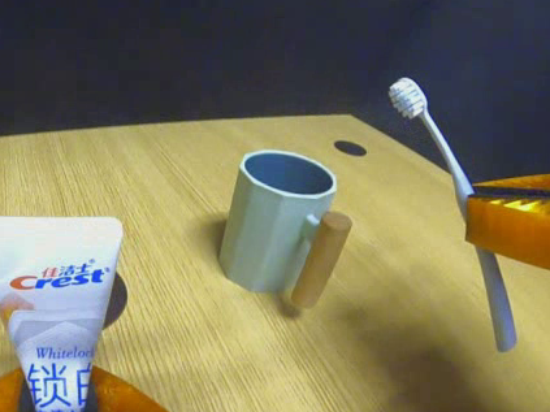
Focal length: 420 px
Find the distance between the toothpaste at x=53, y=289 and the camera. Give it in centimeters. 9.3 cm
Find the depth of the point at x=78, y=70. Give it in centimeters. 45.5 cm
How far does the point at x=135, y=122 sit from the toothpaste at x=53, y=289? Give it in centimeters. 51.6 cm
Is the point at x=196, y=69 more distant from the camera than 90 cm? no
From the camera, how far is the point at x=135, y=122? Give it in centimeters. 56.2 cm
